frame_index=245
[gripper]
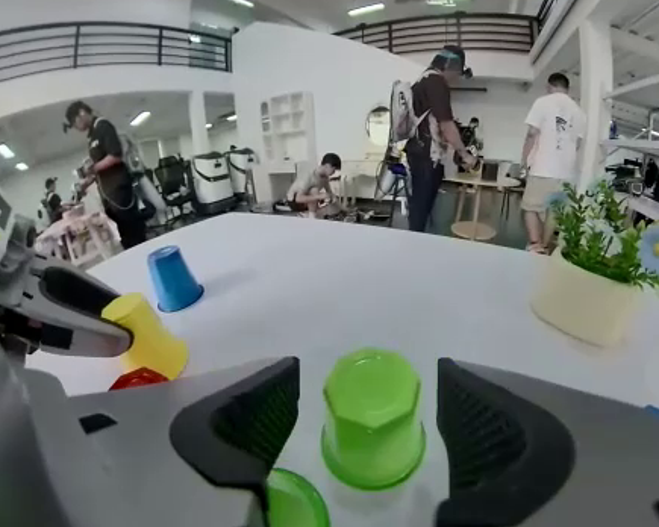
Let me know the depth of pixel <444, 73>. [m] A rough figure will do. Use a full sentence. The range from the camera to pixel <444, 73> is 1.2 m.
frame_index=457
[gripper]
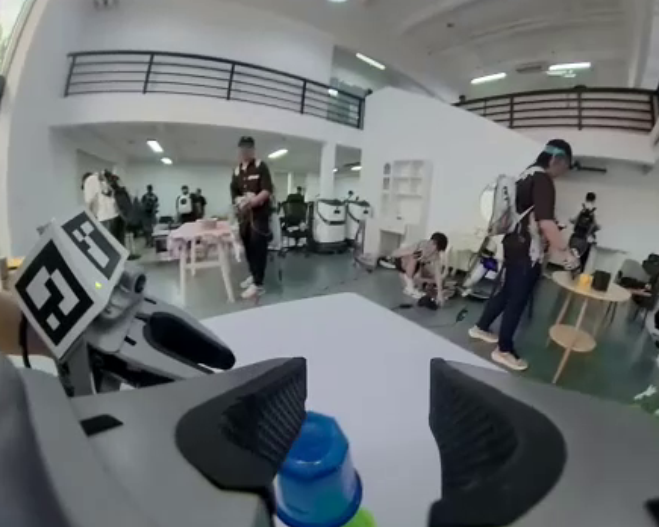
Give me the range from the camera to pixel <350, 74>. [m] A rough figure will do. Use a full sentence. From the viewpoint of this photo, pixel <350, 74> is 5.5 m away.
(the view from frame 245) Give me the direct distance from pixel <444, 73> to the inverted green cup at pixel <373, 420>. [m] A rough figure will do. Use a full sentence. The real-world distance between pixel <444, 73> and the inverted green cup at pixel <373, 420> is approximately 1.9 m.
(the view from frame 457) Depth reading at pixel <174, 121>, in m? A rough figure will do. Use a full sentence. The z-distance from the camera to pixel <174, 121> is 3.4 m.
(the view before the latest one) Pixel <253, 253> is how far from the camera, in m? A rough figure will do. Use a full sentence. Pixel <253, 253> appears at a camera distance of 0.5 m.
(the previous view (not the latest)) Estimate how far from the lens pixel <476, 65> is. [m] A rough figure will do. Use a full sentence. In camera coordinates, pixel <476, 65> has a depth of 3.1 m.
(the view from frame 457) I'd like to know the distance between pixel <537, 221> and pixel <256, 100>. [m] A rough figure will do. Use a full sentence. The direct distance between pixel <537, 221> and pixel <256, 100> works out to 5.1 m.
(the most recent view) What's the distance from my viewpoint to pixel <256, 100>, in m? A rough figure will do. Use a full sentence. From the lens, pixel <256, 100> is about 4.0 m away.
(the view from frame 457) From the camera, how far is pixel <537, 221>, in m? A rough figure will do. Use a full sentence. Seen from the camera, pixel <537, 221> lies at a depth of 1.1 m.
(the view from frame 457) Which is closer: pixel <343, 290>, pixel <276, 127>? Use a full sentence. Of pixel <343, 290> and pixel <276, 127>, nearest the camera position is pixel <343, 290>.
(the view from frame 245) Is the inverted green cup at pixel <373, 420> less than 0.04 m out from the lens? No
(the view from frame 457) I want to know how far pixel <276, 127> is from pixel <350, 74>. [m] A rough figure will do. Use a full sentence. The direct distance between pixel <276, 127> and pixel <350, 74> works out to 3.4 m.
